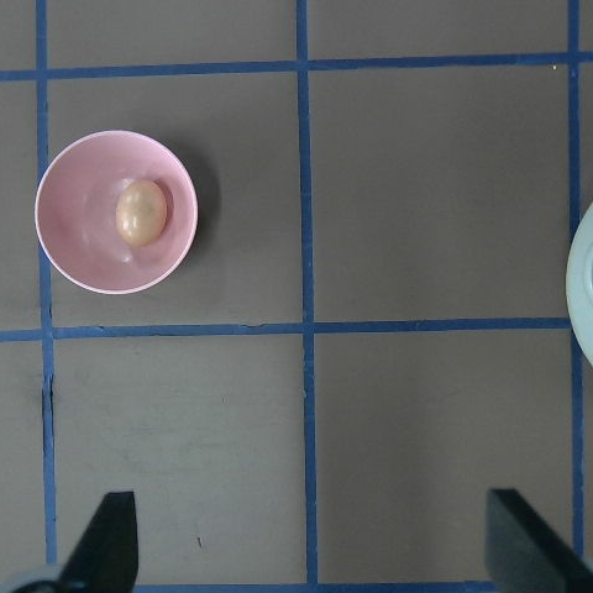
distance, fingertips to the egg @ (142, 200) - 0.375 metres
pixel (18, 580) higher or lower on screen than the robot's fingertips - lower
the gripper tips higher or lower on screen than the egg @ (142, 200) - lower
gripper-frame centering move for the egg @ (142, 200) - 0.115 metres left and 0.106 metres up
